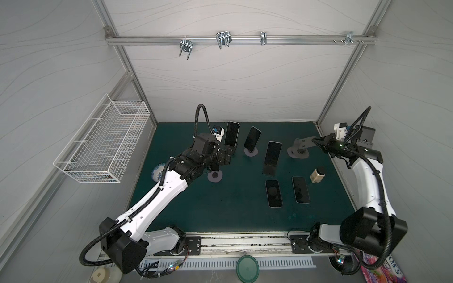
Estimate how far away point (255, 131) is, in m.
0.975
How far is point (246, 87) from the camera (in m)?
1.038
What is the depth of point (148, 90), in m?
1.054
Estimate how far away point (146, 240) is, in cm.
48.3
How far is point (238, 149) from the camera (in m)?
1.105
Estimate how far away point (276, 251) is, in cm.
74.4
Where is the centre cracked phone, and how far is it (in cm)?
(272, 186), 93.9 cm
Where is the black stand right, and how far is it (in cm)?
(266, 171), 101.1 cm
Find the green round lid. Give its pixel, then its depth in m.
(247, 266), 0.619 m
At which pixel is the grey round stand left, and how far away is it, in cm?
(214, 176), 97.8 cm
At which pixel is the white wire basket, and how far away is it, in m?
(102, 151), 0.695 m
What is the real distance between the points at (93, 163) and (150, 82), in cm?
55.8
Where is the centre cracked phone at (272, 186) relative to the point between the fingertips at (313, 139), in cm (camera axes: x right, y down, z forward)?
-15.6, 25.3, 14.0
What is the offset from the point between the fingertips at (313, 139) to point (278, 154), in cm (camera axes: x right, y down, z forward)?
-12.4, 8.1, 13.4
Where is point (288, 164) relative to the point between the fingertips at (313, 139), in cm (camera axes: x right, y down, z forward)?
-2.2, 15.8, 28.6
